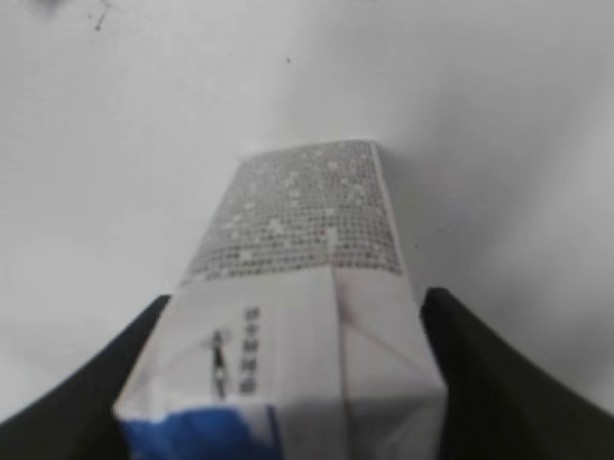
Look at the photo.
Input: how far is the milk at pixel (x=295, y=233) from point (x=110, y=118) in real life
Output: ~8.4 cm
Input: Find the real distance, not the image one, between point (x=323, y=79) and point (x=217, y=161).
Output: ~3.8 cm
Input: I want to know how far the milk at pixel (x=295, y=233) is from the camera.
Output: ~9.8 cm
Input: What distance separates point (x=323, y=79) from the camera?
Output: ~14.8 cm
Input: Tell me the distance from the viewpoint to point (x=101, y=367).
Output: ~8.9 cm
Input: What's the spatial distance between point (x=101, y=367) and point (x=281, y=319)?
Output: ~3.5 cm
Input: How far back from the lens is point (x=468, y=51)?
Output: ~14.4 cm
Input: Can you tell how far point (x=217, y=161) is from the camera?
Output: ~15.8 cm
